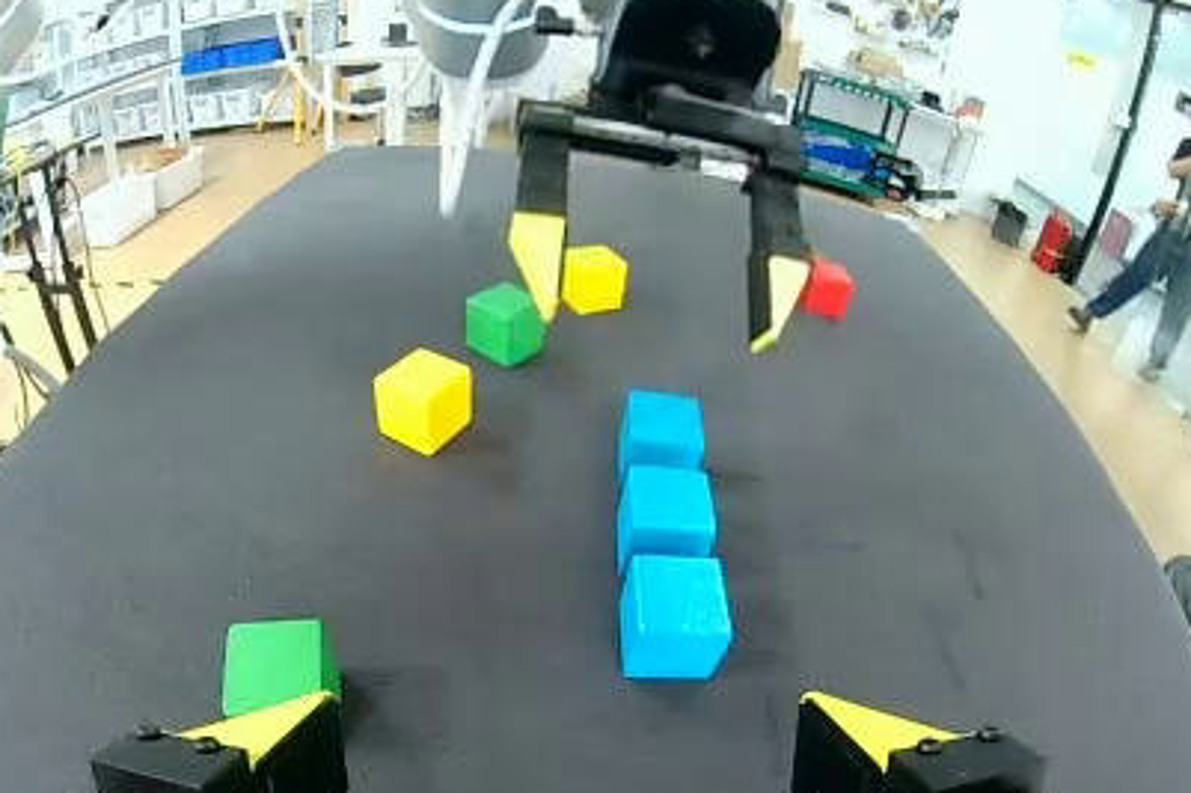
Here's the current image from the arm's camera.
<question>Where the yellow cube at (426, 393) currently is, that's where the green cube at (503, 319) should go; what's the move in the camera's left/right, up/down and forward/back directions?</question>
<answer>Left by 2.4 cm, down by 4.4 cm and back by 5.2 cm.</answer>
<question>From the camera's view, does the blue cube at (675, 616) sit to the right or to the left of the yellow cube at (426, 393)?</question>
<answer>Right.</answer>
<question>Is the yellow cube at (426, 393) too wide for a 10 cm grip?</question>
<answer>No.</answer>
